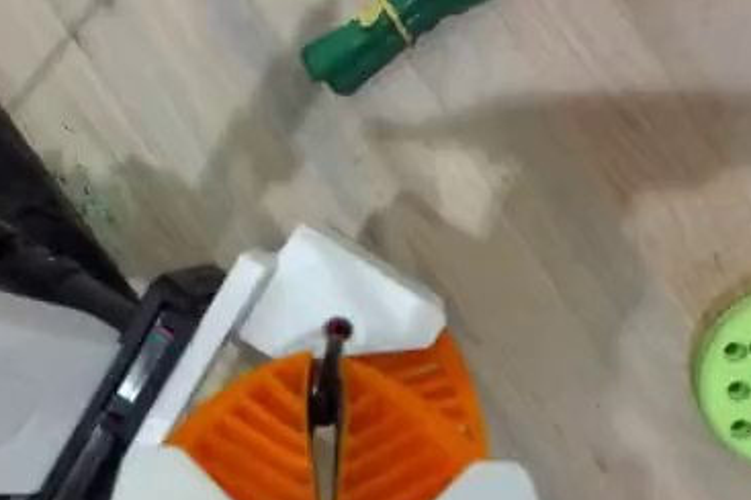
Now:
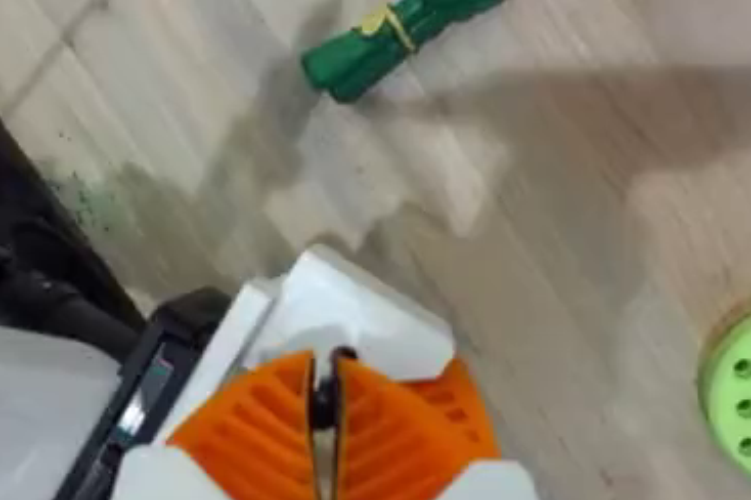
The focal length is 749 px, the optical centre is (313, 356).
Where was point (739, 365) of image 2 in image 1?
[729, 348]
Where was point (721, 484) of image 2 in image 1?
[714, 468]
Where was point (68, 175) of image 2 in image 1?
[72, 167]
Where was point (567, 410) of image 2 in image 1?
[562, 396]
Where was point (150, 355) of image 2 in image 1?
[149, 323]
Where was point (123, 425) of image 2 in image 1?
[123, 392]
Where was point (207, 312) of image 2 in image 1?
[205, 285]
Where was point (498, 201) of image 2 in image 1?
[493, 190]
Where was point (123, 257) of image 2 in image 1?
[126, 248]
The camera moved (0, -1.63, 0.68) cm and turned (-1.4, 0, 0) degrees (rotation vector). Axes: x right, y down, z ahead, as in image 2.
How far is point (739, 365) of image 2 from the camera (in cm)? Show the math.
Same point in image 1: (729, 348)
Lens distortion: small
With the camera's turn undone = (729, 348) rotated by (1.4, 0, 0) degrees = (729, 330)
Parallax in y = 330 − 365 = -35 px
Pixels from centre = 330 − 356 = -26 px
Depth = (focal length × move down − pixels from centre × move ahead) / parallax = (749 × (-1.63) − (-26) × 0.68) / (-35) = (-1220.87 − (-17.68)) / (-35) = -1203.19 / (-35) = 34.4 cm
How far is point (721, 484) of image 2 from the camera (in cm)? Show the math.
Same point in image 1: (714, 468)
Lens distortion: small
With the camera's turn undone = (714, 468) rotated by (1.4, 0, 0) degrees = (713, 449)
Parallax in y = 449 − 484 = -35 px
Pixels from centre = 449 − 356 = 93 px
Depth = (focal length × move down − pixels from centre × move ahead) / parallax = (749 × (-1.63) − 93 × 0.68) / (-35) = (-1220.87 − 63.24) / (-35) = -1284.11 / (-35) = 36.7 cm
